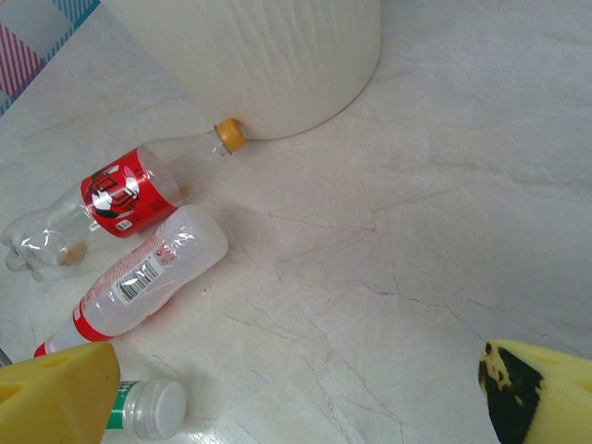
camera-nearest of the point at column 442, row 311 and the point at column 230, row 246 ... the point at column 442, row 311
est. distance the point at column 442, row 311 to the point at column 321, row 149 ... 7.2in
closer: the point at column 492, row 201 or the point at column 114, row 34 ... the point at column 492, row 201
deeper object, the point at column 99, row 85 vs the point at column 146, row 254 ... the point at column 99, row 85
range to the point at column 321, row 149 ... 14.0in
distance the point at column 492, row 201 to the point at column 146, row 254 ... 11.0in
